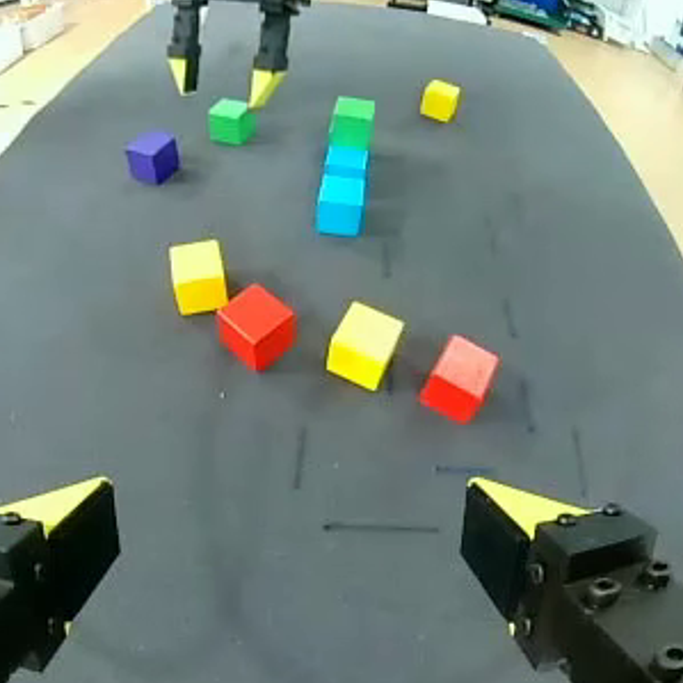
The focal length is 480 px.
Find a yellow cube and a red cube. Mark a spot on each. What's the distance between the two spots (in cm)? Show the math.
Yellow cube: at (366, 339), depth ≈ 24.7 cm
Red cube: at (462, 378), depth ≈ 23.5 cm
Gap across the image ≈ 5.2 cm
Depth gap = 24.7 - 23.5 = 1.2 cm
Total distance = √(gap across the image² + depth gap²) = √(5.2² + 1.2²) = 5.3 cm
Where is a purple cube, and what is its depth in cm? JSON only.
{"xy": [151, 156], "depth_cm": 34.4}
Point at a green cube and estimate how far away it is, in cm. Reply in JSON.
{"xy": [350, 129], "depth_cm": 34.1}
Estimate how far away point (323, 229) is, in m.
0.334
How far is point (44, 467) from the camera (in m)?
0.224
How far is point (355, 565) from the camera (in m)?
0.205
